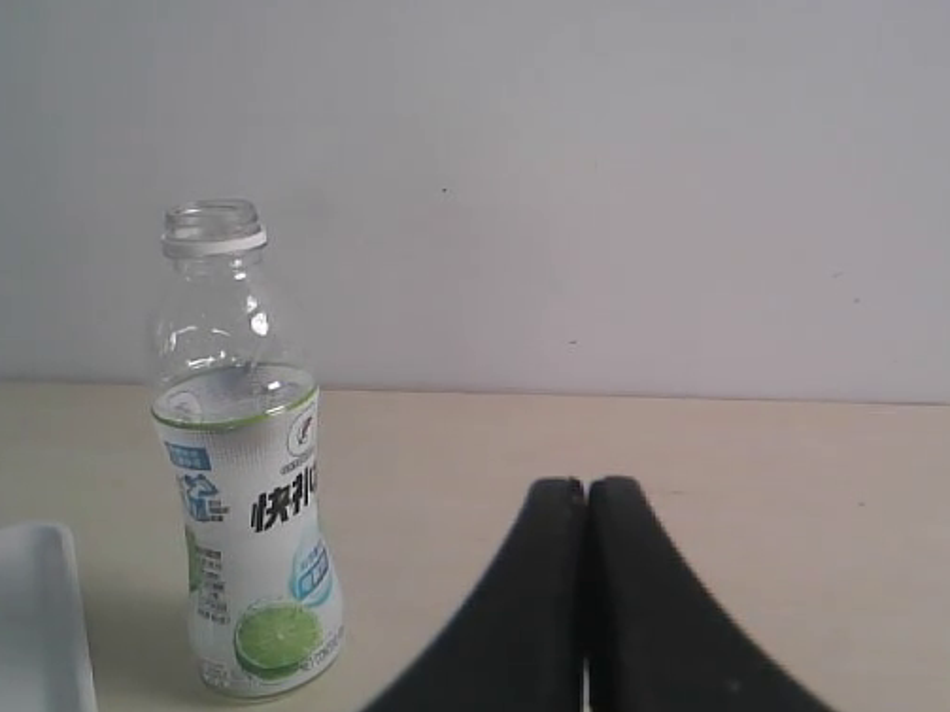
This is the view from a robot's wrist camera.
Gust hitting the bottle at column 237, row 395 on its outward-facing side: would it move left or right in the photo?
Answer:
right
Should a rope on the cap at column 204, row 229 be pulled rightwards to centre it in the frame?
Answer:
yes
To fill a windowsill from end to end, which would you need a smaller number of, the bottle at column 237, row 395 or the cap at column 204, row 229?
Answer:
the bottle
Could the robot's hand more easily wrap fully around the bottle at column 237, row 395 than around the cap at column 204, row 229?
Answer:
no
